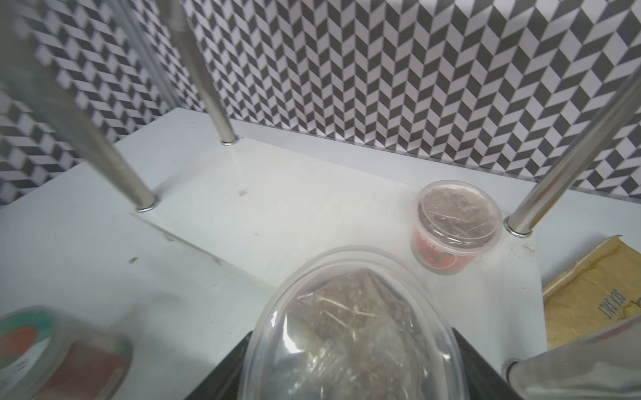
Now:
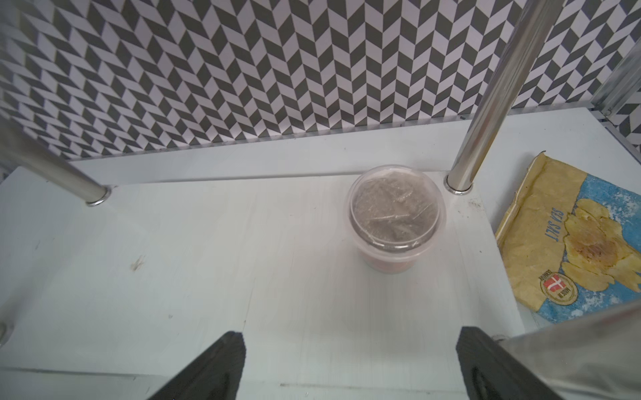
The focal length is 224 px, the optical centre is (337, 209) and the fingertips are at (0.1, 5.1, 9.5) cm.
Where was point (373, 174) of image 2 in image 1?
[445, 185]
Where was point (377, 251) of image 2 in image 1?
[434, 237]
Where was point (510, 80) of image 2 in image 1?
[592, 142]
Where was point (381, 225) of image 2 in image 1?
[442, 222]
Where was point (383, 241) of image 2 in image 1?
[441, 231]
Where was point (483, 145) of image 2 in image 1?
[551, 197]
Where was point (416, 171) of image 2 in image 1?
[484, 195]
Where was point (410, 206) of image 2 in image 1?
[470, 217]
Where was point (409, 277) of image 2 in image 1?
[449, 283]
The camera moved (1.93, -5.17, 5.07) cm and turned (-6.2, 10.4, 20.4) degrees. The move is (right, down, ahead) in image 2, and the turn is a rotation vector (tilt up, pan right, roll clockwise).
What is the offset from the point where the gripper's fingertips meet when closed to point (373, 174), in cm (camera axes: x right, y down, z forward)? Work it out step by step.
In image 1: (445, 185)
Lens distortion: small
Corrected for the turn = (445, 185) rotated by (6.2, -10.4, -20.4) degrees = (383, 135)
Shift in y = 135 - 174 = -39 px
Pixels from centre = 135 - 209 = -74 px
Depth = (focal length * move down - pixels from centre * move ahead) / shift = (224 * (-5.17) - (-74) * 5.07) / (-39) = (-1158.08 - (-375.18)) / (-39) = -782.9 / (-39) = 20.1 cm
Right of the camera: about 3.2 cm
Down from the camera: about -2.9 cm
From the fingertips = (right, down, depth) - fingertips = (3.2, -2.9, 20.1) - (0.1, 5.1, 9.5) = (3.1, -8.0, 10.6) cm
Between the fingers? no
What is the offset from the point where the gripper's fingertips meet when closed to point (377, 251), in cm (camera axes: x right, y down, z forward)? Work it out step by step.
In image 1: (434, 237)
Lens distortion: small
Corrected for the turn = (434, 237) rotated by (6.2, -10.4, -20.4) degrees = (389, 186)
Shift in y = 186 - 251 = -65 px
Pixels from centre = 186 - 209 = -23 px
Depth = (focal length * move down - pixels from centre * move ahead) / shift = (224 * (-5.17) - (-23) * 5.07) / (-65) = (-1158.08 - (-116.61)) / (-65) = -1041.47 / (-65) = 16.0 cm
Right of the camera: about 2.8 cm
Down from the camera: about 2.8 cm
From the fingertips = (right, down, depth) - fingertips = (2.8, 2.8, 16.0) - (0.1, 5.1, 9.5) = (2.7, -2.3, 6.5) cm
Between the fingers? no
